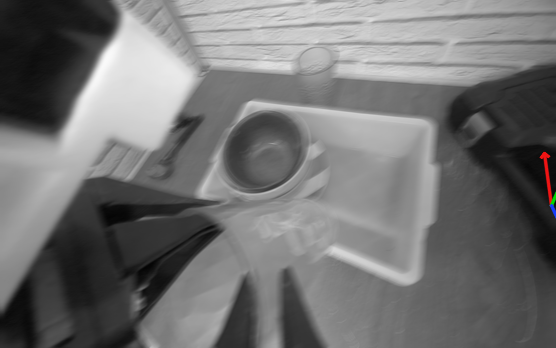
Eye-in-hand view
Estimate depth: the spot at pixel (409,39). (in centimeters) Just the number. 41.9
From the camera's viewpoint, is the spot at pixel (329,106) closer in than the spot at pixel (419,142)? no
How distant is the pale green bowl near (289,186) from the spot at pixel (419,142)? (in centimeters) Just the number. 23.5
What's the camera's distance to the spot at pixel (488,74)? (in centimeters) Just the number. 39.9
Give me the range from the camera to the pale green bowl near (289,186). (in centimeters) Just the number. 30.4
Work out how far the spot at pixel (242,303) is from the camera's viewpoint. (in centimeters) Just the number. 7.2
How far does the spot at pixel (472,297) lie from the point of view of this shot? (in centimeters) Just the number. 28.3
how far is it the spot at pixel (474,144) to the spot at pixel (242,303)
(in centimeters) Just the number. 48.0
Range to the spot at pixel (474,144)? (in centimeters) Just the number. 34.9
